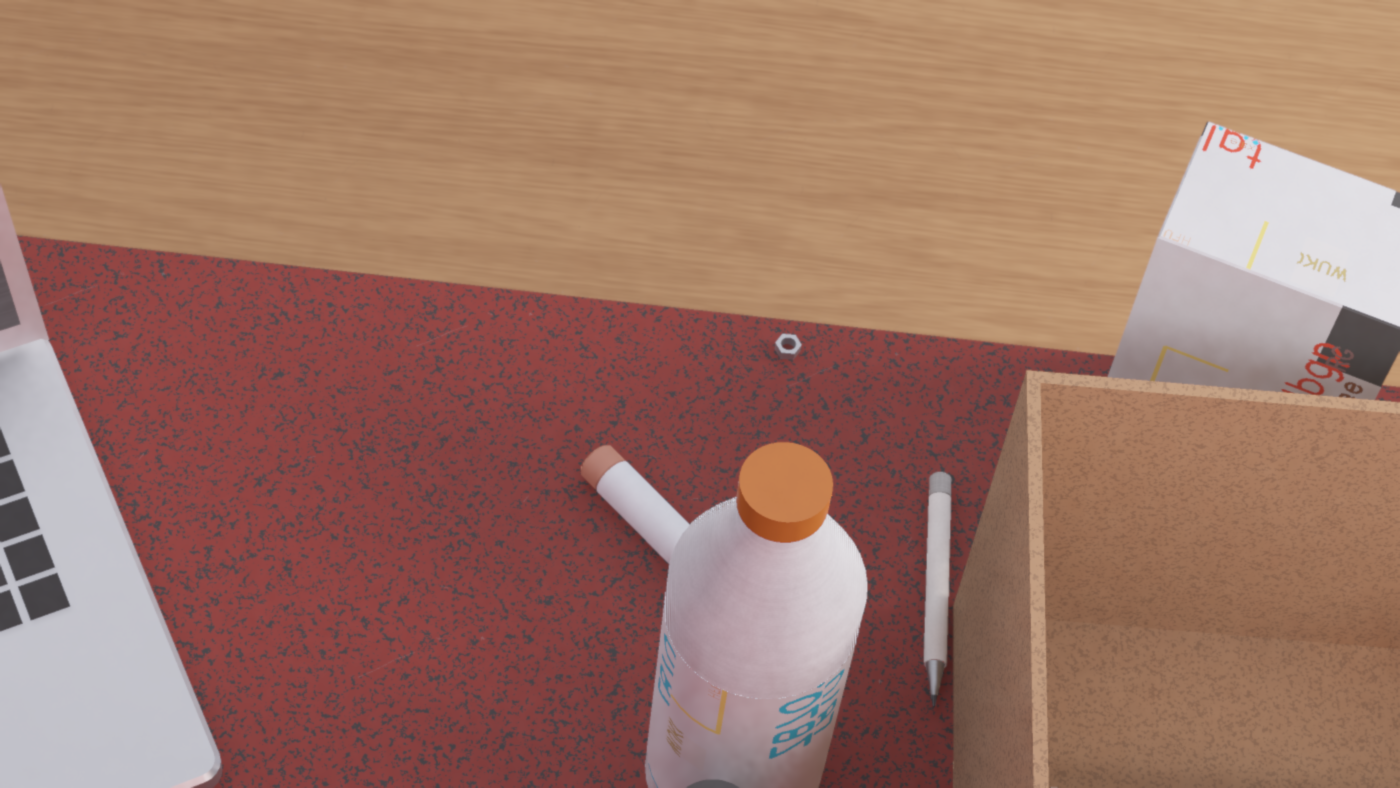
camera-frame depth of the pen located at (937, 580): 105 centimeters
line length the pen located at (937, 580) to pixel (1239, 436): 16 centimeters
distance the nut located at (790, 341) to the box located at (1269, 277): 24 centimeters
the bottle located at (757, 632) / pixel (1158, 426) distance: 17 centimeters
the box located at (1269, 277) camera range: 96 centimeters
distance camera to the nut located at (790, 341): 112 centimeters
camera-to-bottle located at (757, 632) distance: 86 centimeters
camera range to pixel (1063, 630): 105 centimeters
